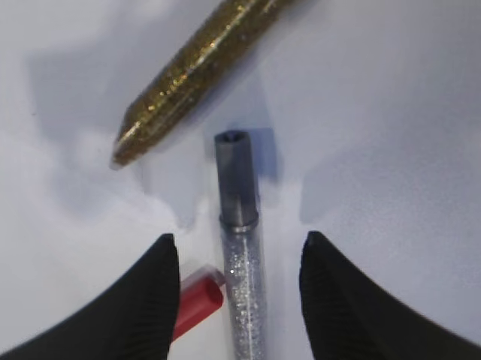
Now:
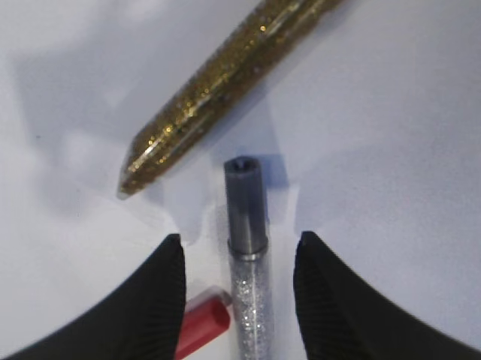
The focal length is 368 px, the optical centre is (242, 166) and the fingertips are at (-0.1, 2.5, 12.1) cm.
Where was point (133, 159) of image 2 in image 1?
[125, 129]
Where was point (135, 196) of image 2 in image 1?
[128, 167]
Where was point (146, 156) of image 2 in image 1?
[138, 126]
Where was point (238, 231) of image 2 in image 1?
[229, 203]
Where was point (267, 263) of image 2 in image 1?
[259, 237]
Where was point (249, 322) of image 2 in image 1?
[241, 298]
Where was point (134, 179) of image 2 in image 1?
[126, 149]
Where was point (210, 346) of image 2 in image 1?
[205, 324]
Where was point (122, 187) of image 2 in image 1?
[115, 157]
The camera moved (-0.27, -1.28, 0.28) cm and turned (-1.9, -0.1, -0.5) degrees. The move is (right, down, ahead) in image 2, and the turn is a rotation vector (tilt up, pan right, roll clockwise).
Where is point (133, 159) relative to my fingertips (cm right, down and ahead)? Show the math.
In image 1: (125, 129)
Lens distortion: small
With the camera's turn undone = (125, 129) rotated by (1.9, 0.1, 0.5) degrees = (126, 116)
Parallax in y = 116 − 159 = -43 px
Pixels from centre = 116 − 166 = -50 px
Depth = (focal length × move down − pixels from centre × move ahead) ÷ parallax = (368 × (-1.28) − (-50) × 0.28) ÷ (-43) = (-471.04 − (-14)) ÷ (-43) = -457.04 ÷ (-43) = 10.6 cm
Right of the camera = (x − centre x) × depth ÷ focal length = (133 − 242) × 10.6 ÷ 368 = -3.1 cm
Down from the camera = (y − centre y) × depth ÷ focal length = (159 − 166) × 10.6 ÷ 368 = -0.2 cm
From the fingertips = (right, down, depth) − fingertips = (-3.1, -0.2, 10.6) − (-0.1, 2.5, 12.1) = (-3.0, -2.7, -1.5) cm
Is that point where the fingertips would close? no
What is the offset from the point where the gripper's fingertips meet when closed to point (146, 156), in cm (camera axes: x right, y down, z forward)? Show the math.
In image 1: (138, 126)
Lens distortion: small
With the camera's turn undone = (138, 126) rotated by (1.9, 0.1, 0.5) degrees = (139, 113)
Parallax in y = 113 − 156 = -43 px
Pixels from centre = 113 − 166 = -53 px
Depth = (focal length × move down − pixels from centre × move ahead) ÷ parallax = (368 × (-1.28) − (-53) × 0.28) ÷ (-43) = (-471.04 − (-14.84)) ÷ (-43) = -456.2 ÷ (-43) = 10.6 cm
Right of the camera = (x − centre x) × depth ÷ focal length = (146 − 242) × 10.6 ÷ 368 = -2.8 cm
Down from the camera = (y − centre y) × depth ÷ focal length = (156 − 166) × 10.6 ÷ 368 = -0.3 cm
From the fingertips = (right, down, depth) − fingertips = (-2.8, -0.3, 10.6) − (-0.1, 2.5, 12.1) = (-2.7, -2.8, -1.5) cm
Is that point where the fingertips would close? no
